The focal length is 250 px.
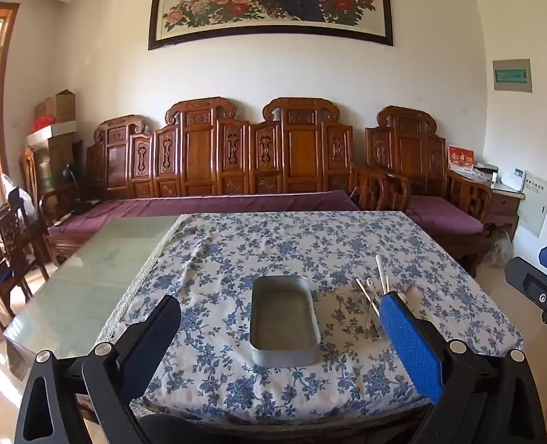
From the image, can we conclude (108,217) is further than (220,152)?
No

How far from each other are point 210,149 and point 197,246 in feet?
3.36

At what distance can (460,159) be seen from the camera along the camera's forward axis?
1.53 meters

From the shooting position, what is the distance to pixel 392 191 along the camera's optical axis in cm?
123.9

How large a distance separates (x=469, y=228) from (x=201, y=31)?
217.0 centimetres

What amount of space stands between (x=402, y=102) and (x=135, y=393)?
2005 millimetres

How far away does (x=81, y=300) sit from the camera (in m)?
0.50

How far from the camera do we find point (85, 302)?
49.9 cm

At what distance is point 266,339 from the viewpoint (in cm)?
44.3

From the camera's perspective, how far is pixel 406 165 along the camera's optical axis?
1.59m

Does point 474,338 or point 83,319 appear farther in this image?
point 83,319

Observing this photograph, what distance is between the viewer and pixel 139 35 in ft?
4.27

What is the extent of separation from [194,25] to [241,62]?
1.630 ft

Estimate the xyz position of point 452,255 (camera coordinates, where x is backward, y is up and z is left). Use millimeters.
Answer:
(-1147, -191, -1029)

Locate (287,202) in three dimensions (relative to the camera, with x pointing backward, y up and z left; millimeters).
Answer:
(-1450, 116, -84)

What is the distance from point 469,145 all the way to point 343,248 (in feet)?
6.06

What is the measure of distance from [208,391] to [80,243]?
1.36 metres

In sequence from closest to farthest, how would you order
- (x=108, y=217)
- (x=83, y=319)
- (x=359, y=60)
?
(x=83, y=319) < (x=108, y=217) < (x=359, y=60)

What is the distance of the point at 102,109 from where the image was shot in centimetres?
152.6

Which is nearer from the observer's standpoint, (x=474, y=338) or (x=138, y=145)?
(x=474, y=338)

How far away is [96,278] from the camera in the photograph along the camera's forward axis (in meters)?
0.60

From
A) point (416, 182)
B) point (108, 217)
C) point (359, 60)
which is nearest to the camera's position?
point (108, 217)

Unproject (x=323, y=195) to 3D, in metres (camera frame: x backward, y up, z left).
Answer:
(-1.554, 0.173, -0.317)
